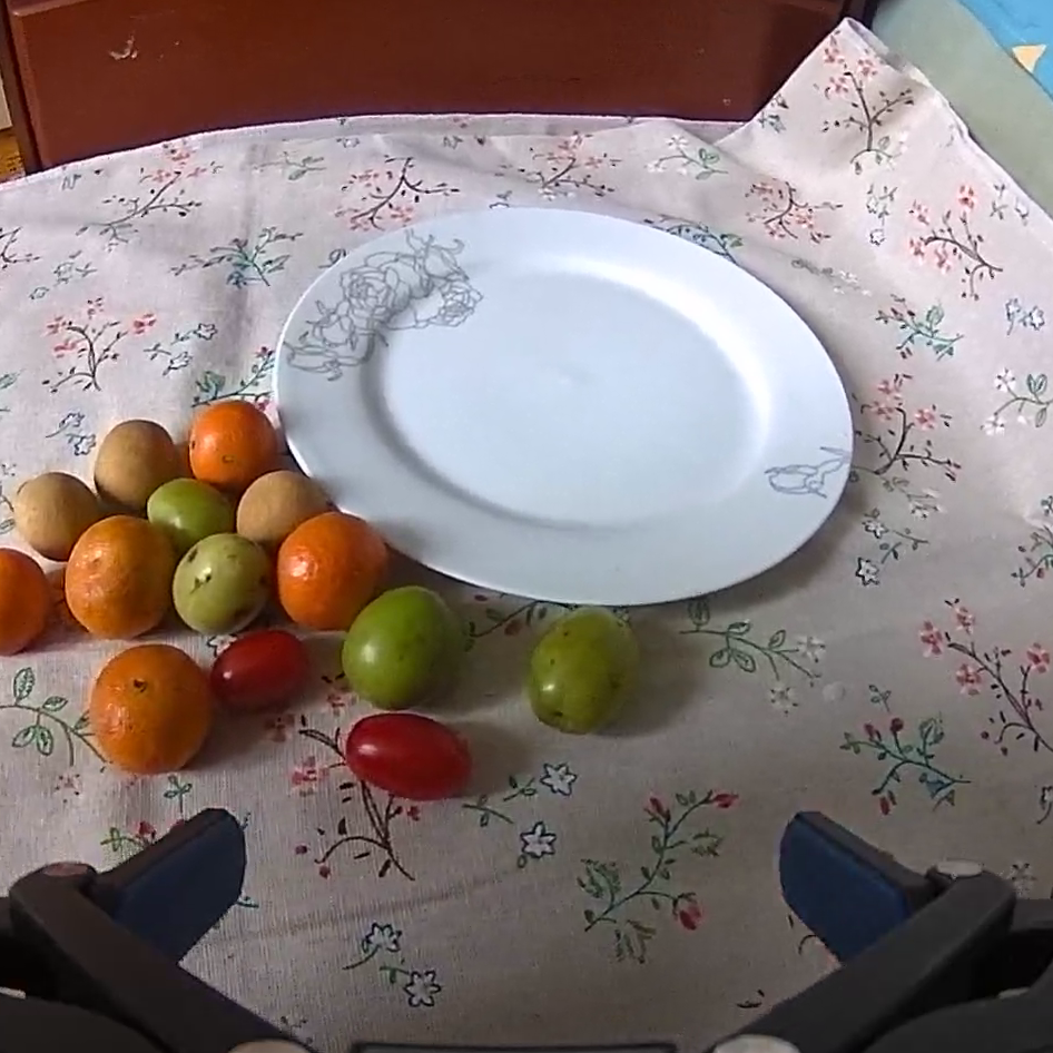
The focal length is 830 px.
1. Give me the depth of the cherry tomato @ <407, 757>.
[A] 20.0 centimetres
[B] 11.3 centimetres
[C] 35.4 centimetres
[A]
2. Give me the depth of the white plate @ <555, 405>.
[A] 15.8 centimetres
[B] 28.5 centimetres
[B]
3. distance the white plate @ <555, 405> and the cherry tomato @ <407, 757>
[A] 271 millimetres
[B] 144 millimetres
[B]
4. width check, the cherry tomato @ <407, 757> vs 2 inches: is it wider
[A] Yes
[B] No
[B]
